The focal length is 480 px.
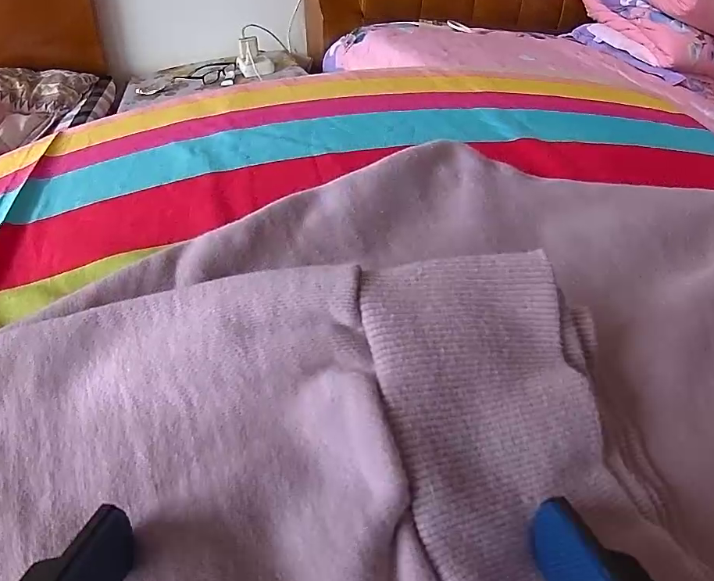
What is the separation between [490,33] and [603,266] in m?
1.251

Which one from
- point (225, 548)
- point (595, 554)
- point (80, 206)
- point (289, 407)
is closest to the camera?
point (595, 554)

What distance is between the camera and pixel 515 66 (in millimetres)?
913

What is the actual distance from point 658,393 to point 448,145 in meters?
0.157

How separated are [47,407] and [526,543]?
0.137 m

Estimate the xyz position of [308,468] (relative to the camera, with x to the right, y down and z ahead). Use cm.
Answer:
(-1.1, 4.2, 11.0)

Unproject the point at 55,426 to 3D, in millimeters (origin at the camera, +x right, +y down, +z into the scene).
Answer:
(-87, 36, 115)

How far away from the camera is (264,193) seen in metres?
0.253

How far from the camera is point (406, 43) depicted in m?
0.995

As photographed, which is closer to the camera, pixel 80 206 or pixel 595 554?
pixel 595 554

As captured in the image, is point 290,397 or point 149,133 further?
point 149,133

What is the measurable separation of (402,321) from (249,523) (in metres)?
0.063

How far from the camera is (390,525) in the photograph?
9.8 centimetres

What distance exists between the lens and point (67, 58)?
111.6 cm

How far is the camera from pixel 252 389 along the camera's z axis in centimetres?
12.2

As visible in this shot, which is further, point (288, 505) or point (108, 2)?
point (108, 2)

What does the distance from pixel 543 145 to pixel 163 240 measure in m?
0.257

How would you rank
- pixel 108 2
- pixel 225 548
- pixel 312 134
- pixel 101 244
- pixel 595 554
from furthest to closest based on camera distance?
pixel 108 2, pixel 312 134, pixel 101 244, pixel 225 548, pixel 595 554

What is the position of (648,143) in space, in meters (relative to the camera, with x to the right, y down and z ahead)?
(0.252, -0.139, 0.353)

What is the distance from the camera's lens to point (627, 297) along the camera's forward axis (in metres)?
0.180

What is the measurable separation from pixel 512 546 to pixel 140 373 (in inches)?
4.24

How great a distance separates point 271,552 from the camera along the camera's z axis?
3.84 inches

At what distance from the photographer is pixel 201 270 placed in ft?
0.570
